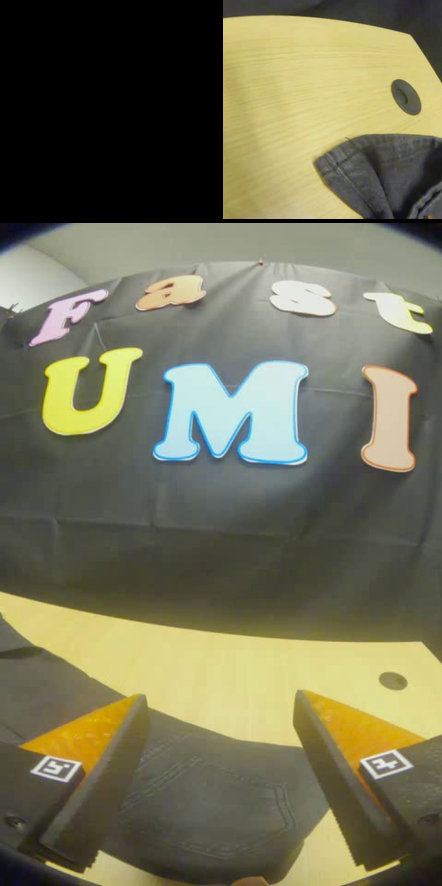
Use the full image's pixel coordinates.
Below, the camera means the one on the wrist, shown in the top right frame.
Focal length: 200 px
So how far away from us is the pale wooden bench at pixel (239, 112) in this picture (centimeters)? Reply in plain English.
The distance from the camera to the pale wooden bench at pixel (239, 112) is 13.7 cm.
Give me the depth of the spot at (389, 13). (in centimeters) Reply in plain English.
The distance between the lens and the spot at (389, 13) is 64.1 cm.
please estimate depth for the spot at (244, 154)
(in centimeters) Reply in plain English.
Looking through the camera, the spot at (244, 154) is about 12.4 cm away.
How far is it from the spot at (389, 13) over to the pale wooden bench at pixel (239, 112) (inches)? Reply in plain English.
The real-world distance between the spot at (389, 13) and the pale wooden bench at pixel (239, 112) is approximately 27.7 in.
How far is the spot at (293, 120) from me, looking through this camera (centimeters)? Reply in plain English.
Measured from the camera, the spot at (293, 120) is 15.4 cm away.
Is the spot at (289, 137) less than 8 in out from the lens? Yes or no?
Yes
